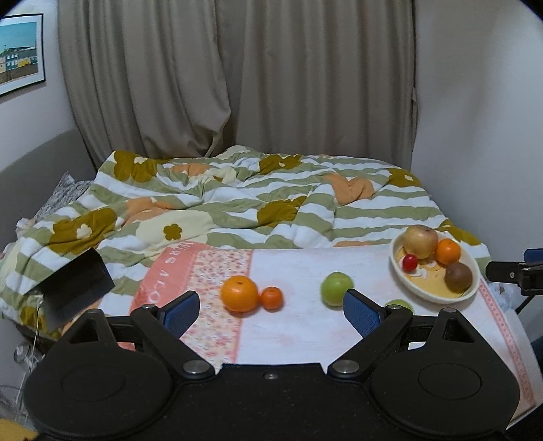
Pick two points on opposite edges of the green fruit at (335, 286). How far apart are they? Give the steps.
True span ≈ 5.7 cm
Opposite edges: (325, 305), (344, 273)
Span in pixels = √((344 − 325)² + (305 − 273)²) = 37 px
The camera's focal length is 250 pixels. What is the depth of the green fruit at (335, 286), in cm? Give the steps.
Depth = focal length × true span ÷ span in pixels = 250 × 5.7 ÷ 37 = 38.5 cm
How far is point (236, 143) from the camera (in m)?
1.464
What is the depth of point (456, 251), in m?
0.402
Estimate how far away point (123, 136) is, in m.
1.329
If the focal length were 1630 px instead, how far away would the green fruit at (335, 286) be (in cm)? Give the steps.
Depth = focal length × true span ÷ span in pixels = 1630 × 5.7 ÷ 37 = 251.1 cm
